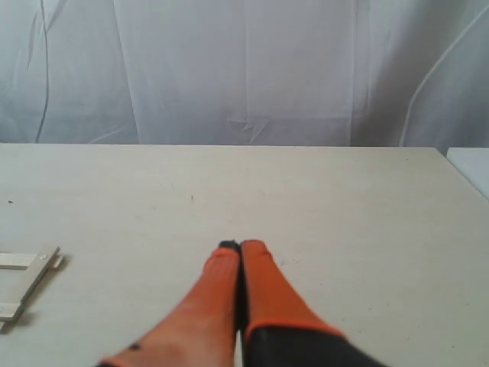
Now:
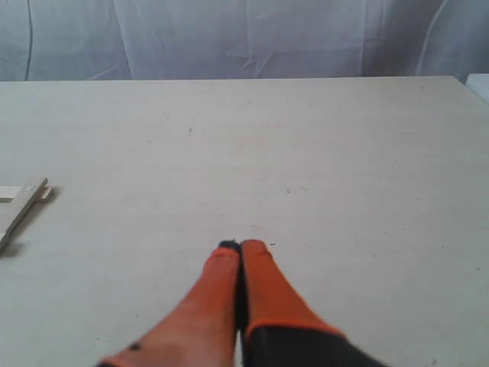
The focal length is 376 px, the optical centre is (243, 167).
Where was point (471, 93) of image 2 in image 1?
[451, 167]
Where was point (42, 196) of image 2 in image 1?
[54, 265]
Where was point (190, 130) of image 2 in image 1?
[192, 197]
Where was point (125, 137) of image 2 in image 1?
[132, 203]
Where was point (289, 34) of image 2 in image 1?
[284, 104]
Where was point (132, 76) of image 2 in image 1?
[139, 140]
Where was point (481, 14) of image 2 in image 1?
[460, 92]
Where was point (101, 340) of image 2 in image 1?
out of view
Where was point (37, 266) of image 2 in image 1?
[48, 336]
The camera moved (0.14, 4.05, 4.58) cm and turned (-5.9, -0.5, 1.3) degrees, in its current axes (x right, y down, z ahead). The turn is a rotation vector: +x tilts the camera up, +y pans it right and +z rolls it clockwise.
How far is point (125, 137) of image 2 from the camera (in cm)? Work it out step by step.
Same point in image 1: (132, 203)
Lens distortion: small
Without the rotation = (132, 203) rotated by (5.9, 0.5, -1.3) degrees = (136, 167)
Shift in y = 167 − 137 = 30 px
Pixels from centre = 167 − 167 = 0 px
Depth = (focal length × move down − pixels from centre × move ahead) ÷ shift = (376 × 4.05 − 0 × 4.58) ÷ 30 = (1522.8 − 0) ÷ 30 = 1522.8 ÷ 30 = 50.8 cm
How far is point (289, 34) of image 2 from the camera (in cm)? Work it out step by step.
Same point in image 1: (284, 104)
Lens distortion: small
Without the rotation = (284, 104) rotated by (5.9, 0.5, -1.3) degrees = (286, 62)
Shift in y = 62 − 34 = 28 px
Pixels from centre = 62 − 167 = -105 px
Depth = (focal length × move down − pixels from centre × move ahead) ÷ shift = (376 × 4.05 − (-105) × 4.58) ÷ 28 = (1522.8 − (-480.9)) ÷ 28 = 2003.7 ÷ 28 = 71.6 cm
